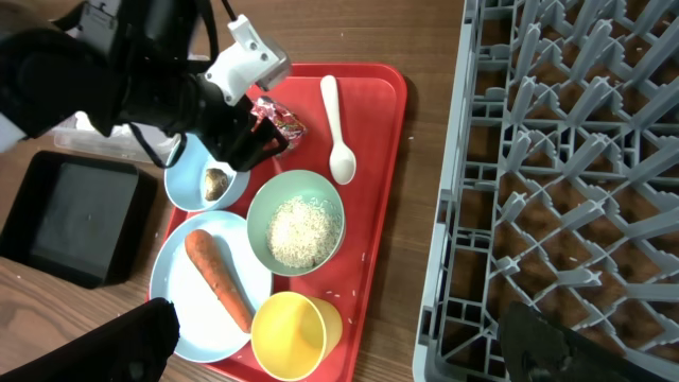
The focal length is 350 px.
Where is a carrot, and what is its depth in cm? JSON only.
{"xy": [202, 247], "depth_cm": 42.5}
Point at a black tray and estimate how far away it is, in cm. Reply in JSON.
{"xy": [83, 202], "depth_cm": 57.0}
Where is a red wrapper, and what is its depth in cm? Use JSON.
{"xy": [283, 115], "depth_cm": 44.0}
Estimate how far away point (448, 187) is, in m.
0.281
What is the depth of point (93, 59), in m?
0.234
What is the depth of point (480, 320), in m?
0.327
